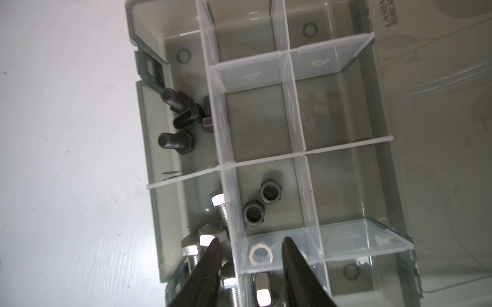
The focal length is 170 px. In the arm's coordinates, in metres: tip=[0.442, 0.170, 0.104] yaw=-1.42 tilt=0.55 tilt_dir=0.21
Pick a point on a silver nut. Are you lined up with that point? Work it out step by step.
Silver nut: pixel (270, 190)
Where the gripper would land: (253, 209)
Error right in the image ~ 0.019 m
Error up in the image ~ 0.017 m
Image right, in the arm's axes = (cos(yaw), sin(yaw)) = (cos(-1.42), sin(-1.42)) = (0.150, -0.989)
Image up, in the arm's axes = (-sin(yaw), cos(yaw)) = (0.989, 0.150)
Move = error right * image right + error up * image up = 0.019 * (0.150, -0.989) + 0.017 * (0.989, 0.150) = (0.020, -0.016) m
Target = tip + move = (0.442, 0.170) + (0.020, -0.016) = (0.462, 0.154) m
Length of the move = sqrt(0.020**2 + (-0.016)**2) = 0.026 m
Lined up (within 0.02 m)? 0.026 >= 0.02, so no
